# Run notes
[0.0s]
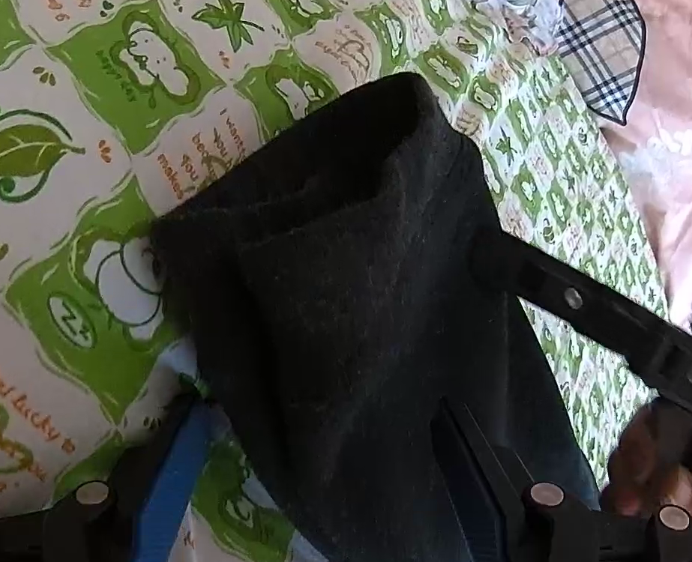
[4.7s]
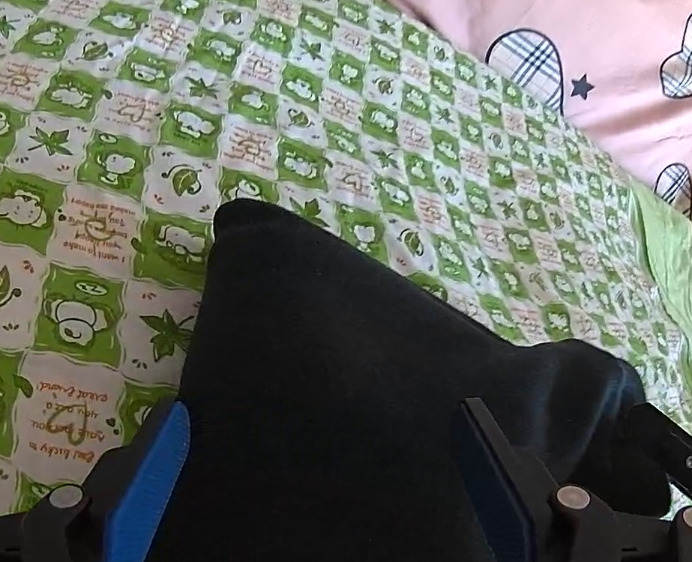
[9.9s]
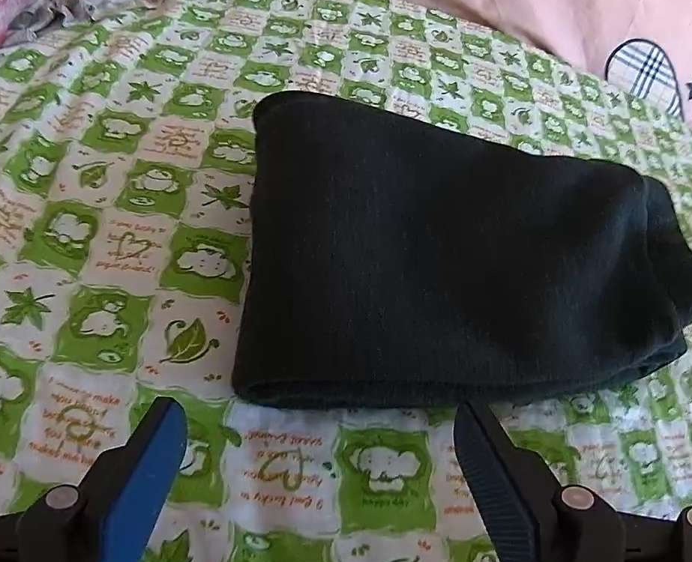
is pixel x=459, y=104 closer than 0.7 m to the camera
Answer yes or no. yes
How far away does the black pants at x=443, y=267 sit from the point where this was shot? 0.176 m
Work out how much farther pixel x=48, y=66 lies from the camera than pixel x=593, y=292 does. 0.077 m
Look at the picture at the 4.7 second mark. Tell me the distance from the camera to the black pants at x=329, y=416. 0.143 m
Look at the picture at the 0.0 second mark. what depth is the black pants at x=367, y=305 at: 0.101 m
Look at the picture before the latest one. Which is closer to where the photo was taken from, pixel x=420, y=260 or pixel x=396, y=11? pixel x=420, y=260
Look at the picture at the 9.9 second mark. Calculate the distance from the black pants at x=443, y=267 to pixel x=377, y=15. 0.370 m
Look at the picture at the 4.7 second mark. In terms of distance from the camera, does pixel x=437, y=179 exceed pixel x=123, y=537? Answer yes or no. yes
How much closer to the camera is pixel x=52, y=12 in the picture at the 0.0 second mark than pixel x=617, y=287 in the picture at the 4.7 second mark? 0.394 m
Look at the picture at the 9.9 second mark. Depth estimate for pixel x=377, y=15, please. 0.426 m
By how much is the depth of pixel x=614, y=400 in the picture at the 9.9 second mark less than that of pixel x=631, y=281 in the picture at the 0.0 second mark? 0.249 m
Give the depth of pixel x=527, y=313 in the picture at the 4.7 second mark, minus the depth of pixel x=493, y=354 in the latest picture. 0.197 m
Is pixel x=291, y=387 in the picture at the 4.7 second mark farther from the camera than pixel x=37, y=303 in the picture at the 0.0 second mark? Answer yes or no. yes
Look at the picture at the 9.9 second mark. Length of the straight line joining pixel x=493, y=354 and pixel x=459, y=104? 0.292 m
